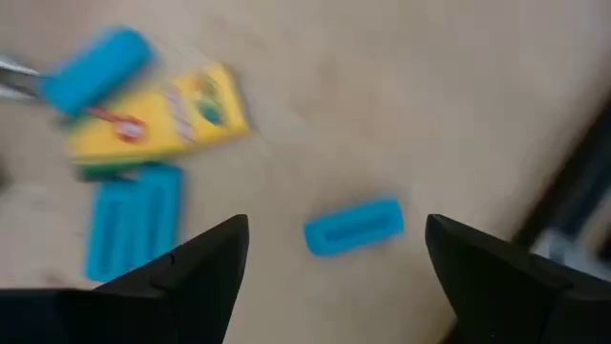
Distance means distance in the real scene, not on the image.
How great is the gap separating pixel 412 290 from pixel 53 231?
0.222 metres

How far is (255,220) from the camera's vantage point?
188mm

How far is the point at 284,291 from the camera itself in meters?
0.193

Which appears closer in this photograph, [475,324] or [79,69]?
[475,324]

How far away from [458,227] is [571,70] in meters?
0.174

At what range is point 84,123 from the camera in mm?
176

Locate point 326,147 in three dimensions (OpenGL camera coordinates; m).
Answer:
(0.012, 0.015, -0.186)

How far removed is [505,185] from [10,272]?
12.05 inches

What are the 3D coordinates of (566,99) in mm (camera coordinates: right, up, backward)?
(163, 46, -192)

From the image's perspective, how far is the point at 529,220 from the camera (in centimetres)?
19.3

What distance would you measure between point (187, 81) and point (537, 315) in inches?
6.86

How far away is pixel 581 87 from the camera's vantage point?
0.629ft

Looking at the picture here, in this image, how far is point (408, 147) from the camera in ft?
0.620

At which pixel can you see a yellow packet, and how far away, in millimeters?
(157,119), 169 millimeters

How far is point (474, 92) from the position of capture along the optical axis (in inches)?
7.41

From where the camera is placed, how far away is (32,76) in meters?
0.170

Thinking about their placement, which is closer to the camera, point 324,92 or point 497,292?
point 497,292

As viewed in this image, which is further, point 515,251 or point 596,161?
point 596,161
